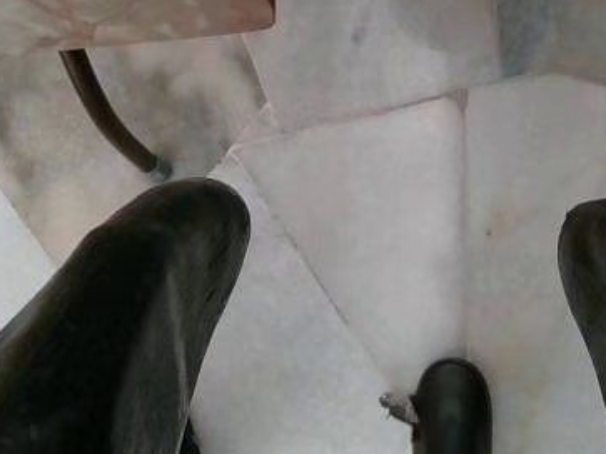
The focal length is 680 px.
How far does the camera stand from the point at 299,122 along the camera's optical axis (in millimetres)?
687

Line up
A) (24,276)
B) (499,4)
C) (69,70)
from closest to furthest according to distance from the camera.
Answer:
(69,70), (499,4), (24,276)

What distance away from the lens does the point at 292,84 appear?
69.1 cm

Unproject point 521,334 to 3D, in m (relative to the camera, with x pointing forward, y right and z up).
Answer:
(0.624, 0.208, -0.102)

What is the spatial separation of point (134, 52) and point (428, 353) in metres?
0.45

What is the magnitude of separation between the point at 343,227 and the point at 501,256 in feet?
0.52

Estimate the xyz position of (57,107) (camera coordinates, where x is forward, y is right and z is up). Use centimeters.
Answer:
(75.1, -27.1, 13.4)

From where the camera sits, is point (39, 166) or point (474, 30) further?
point (39, 166)

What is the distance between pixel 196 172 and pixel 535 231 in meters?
0.35

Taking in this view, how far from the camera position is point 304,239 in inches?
26.75

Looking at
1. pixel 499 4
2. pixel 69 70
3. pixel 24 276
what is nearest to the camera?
pixel 69 70

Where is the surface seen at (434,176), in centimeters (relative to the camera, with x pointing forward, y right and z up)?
(65.2, 13.2, 5.1)

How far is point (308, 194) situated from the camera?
681 mm

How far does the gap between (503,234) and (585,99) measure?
0.16 metres

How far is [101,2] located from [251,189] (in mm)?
325

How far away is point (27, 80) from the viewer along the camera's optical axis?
76.2 cm

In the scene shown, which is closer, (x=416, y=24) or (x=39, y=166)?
(x=416, y=24)

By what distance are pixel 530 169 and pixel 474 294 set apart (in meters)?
0.13

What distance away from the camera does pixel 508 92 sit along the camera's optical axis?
640mm

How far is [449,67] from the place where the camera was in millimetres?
655

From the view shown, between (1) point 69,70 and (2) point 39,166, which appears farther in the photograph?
(2) point 39,166

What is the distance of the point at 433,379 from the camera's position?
621 mm

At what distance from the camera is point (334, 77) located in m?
0.68
